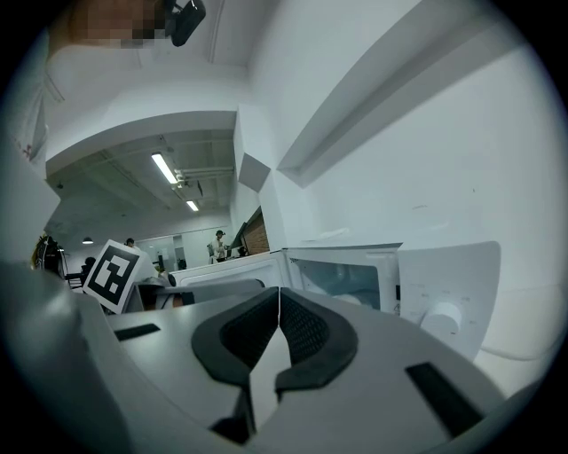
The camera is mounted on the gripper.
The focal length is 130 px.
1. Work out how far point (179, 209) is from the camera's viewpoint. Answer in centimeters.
Approximately 492.0 cm.
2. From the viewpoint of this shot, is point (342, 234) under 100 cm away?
Yes.
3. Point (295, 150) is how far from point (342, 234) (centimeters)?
Approximately 51.1 cm.
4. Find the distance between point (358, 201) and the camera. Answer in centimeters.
Approximately 52.4 cm.
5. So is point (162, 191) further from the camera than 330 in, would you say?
No.
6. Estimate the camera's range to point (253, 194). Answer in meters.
Approximately 1.647 m.
